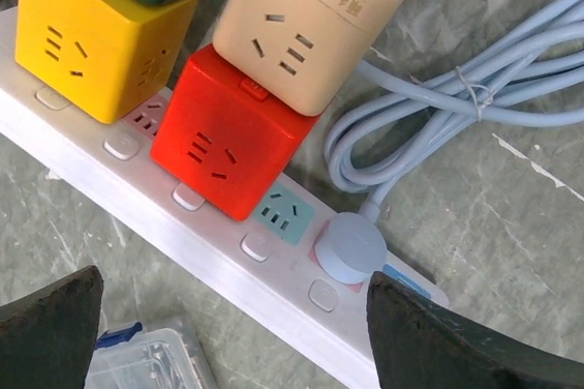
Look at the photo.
Would you say the plug at x=99, y=41 is less than 8 cm from the gripper's fingertips? Answer yes or no.
no

how much further does the gripper need to advance to be level with the white power strip
about 4.3 cm

What lateral offset separates the white power strip from the gripper's fingertips?
right by 0.4 cm

